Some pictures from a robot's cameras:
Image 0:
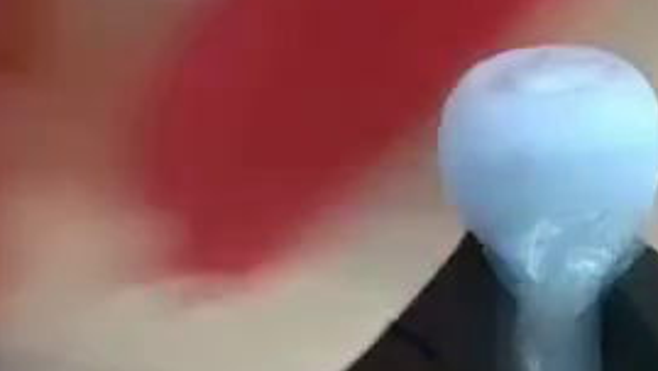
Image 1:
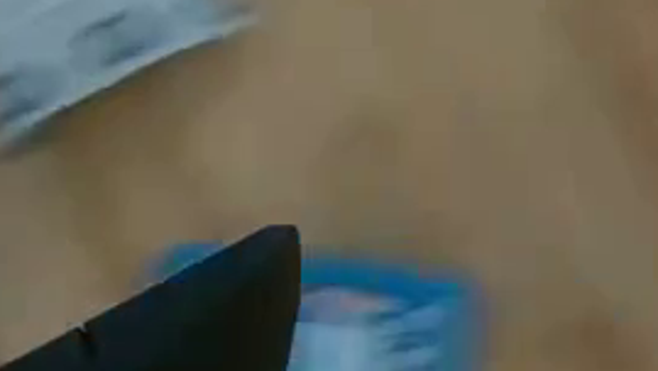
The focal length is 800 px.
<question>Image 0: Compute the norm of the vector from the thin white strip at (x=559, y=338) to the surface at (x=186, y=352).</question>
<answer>12.5 centimeters</answer>
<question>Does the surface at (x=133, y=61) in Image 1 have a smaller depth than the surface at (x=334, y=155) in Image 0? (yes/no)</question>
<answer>no</answer>
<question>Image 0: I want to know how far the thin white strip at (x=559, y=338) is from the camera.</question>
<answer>9.2 centimeters</answer>
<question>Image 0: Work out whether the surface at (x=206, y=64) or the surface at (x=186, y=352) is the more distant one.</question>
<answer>the surface at (x=186, y=352)</answer>
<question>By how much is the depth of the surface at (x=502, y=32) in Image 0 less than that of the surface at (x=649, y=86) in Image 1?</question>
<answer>20.0 centimeters</answer>
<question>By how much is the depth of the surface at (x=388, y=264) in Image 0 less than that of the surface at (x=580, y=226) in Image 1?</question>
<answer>16.9 centimeters</answer>
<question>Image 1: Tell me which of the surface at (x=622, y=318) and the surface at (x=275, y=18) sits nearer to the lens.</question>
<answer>the surface at (x=622, y=318)</answer>
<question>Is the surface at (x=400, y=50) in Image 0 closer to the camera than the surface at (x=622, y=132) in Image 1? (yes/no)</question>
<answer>yes</answer>
